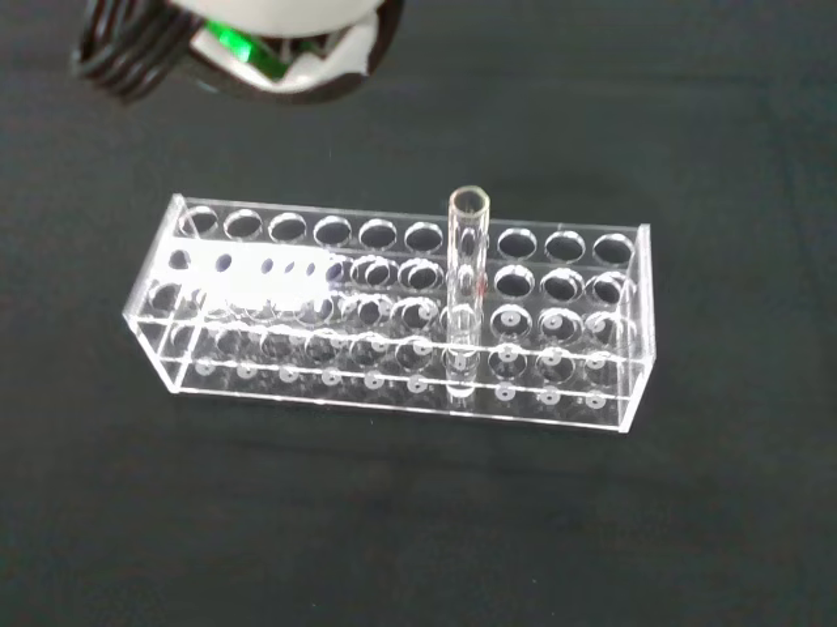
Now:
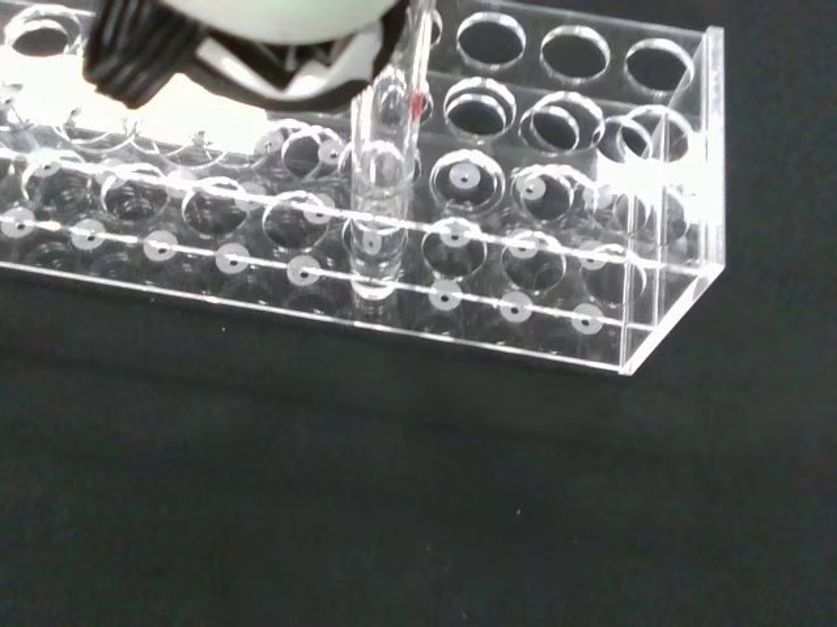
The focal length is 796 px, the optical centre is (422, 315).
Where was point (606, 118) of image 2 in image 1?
[586, 280]
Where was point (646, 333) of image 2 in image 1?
[627, 402]
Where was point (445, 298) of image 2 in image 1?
[505, 393]
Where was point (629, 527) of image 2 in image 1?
[632, 525]
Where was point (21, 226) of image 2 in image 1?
[249, 371]
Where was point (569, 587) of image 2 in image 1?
[597, 562]
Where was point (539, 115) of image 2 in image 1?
[549, 282]
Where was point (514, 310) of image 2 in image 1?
[549, 397]
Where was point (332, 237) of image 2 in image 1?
[435, 361]
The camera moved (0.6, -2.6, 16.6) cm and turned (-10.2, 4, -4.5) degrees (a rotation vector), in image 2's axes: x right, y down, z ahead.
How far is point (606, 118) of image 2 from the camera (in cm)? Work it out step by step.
Same point in image 1: (586, 280)
Lens distortion: small
With the camera's turn undone = (586, 280) rotated by (10.2, -4, 4.5) degrees = (540, 148)
Parallax in x = 540 - 606 = -66 px
Pixels from centre = 540 - 422 = 118 px
Depth = (focal length × move right - pixels from centre × move ahead) / parallax = (796 × 0.6 - 118 × 16.6) / (-66) = (477.6 - 1958.8) / (-66) = -1481.2 / (-66) = 22.4 cm
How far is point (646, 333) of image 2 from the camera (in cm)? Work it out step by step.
Same point in image 1: (627, 402)
Lens distortion: small
With the camera's turn undone = (627, 402) rotated by (10.2, -4, 4.5) degrees = (566, 273)
Parallax in x = 566 - 646 = -80 px
Pixels from centre = 566 - 422 = 144 px
Depth = (focal length × move right - pixels from centre × move ahead) / parallax = (796 × 0.6 - 144 × 16.6) / (-80) = (477.6 - 2390.4) / (-80) = -1912.8 / (-80) = 23.9 cm
